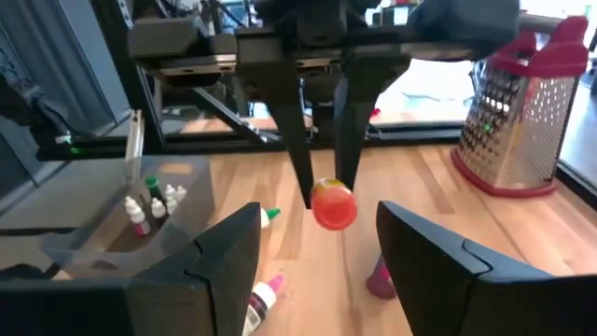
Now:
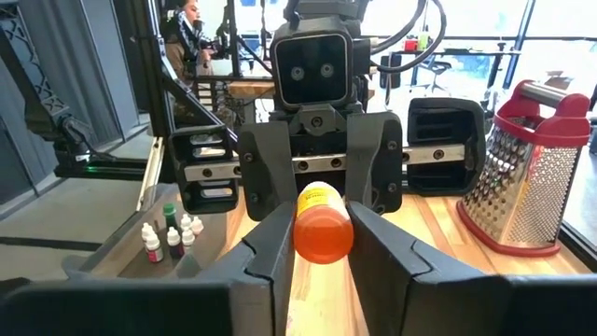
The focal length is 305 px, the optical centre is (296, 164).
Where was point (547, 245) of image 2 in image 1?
[543, 184]
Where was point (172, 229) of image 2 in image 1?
[155, 200]
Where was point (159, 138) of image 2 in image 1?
[137, 111]
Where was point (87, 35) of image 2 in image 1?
[61, 16]
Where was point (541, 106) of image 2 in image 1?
[536, 37]
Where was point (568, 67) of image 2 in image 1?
[568, 8]
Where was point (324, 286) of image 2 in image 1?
[318, 243]
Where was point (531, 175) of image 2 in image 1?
[525, 111]
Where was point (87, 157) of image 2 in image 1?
[68, 138]
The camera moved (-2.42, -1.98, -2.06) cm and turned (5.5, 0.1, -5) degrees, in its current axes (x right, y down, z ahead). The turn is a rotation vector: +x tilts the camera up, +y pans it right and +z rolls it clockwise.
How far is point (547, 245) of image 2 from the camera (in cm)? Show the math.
In image 1: (543, 184)
Lens distortion: small
Without the rotation = (543, 184) rotated by (-5.5, -0.1, 5) degrees = (542, 235)
Shift in y = 235 − 245 = -10 px
Pixels from centre = 235 − 164 = 71 px
Depth = (focal length × move down − pixels from centre × move ahead) ÷ shift = (305 × (-1.98) − 71 × (-2.06)) ÷ (-10) = (-603.9 − (-146.26)) ÷ (-10) = -457.64 ÷ (-10) = 45.8 cm
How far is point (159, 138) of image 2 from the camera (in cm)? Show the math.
In image 1: (137, 111)
Lens distortion: small
Without the rotation = (137, 111) rotated by (-5.5, -0.1, 5) degrees = (142, 127)
Shift in x = 142 − 159 = -17 px
Pixels from centre = 142 − 296 = -154 px
Depth = (focal length × move right − pixels from centre × move ahead) ÷ shift = (305 × (-2.42) − (-154) × (-2.06)) ÷ (-17) = (-738.1 − 317.24) ÷ (-17) = -1055.34 ÷ (-17) = 62.1 cm
